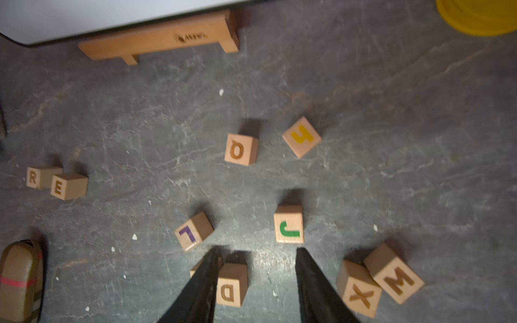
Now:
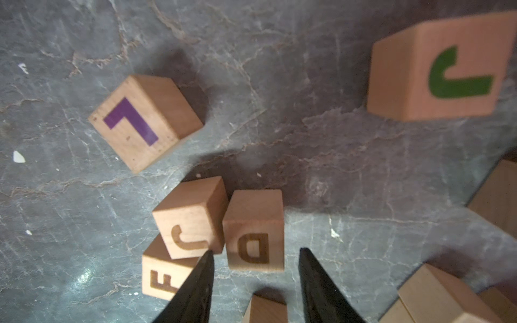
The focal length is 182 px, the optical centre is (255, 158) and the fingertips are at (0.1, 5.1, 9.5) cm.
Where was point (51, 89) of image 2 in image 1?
[157, 210]
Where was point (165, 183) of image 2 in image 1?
[194, 256]
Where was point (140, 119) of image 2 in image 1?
[191, 233]
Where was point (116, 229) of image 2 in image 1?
[167, 279]
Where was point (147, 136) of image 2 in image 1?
[192, 238]
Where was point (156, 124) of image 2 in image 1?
[196, 235]
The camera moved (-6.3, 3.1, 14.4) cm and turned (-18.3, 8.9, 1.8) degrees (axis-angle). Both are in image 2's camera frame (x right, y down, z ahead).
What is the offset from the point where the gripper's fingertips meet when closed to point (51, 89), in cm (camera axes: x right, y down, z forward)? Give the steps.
Same point in image 1: (157, 210)
Lens distortion: small
Corrected for the turn = (157, 210) rotated by (18.3, -8.9, -1.8) degrees = (123, 156)
Shift in x = 123 - 51 = 72 px
Pixels from centre = 123 - 255 = -132 px
Depth = (focal length · move right - pixels from centre · move ahead) / shift = (182 · (-6.3) - (-132) · 14.4) / 72 = (-1146.6 - (-1900.8)) / 72 = 754.2 / 72 = 10.5 cm
Right of the camera ≈ -11.8 cm
Down from the camera ≈ -3.7 cm
Offset = (right, down, depth) - fingertips = (-11.8, -3.7, 10.5) - (0.1, 5.1, 9.5) = (-11.9, -8.8, 1.0) cm
Between the fingers? no
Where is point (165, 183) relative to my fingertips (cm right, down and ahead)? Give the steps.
Same point in image 1: (194, 256)
Lens distortion: small, but non-square pixels can throw off triangulation
Estimated depth ≈ 11.9 cm
Right of the camera = (x - centre x) · depth / focal length = (165 - 255) · 11.9 / 182 = -5.9 cm
Down from the camera = (y - centre y) · depth / focal length = (183 - 158) · 11.9 / 182 = 1.6 cm
Offset = (right, down, depth) - fingertips = (-5.9, 1.6, 11.9) - (0.1, 5.1, 9.5) = (-6.0, -3.5, 2.4) cm
Between the fingers? no
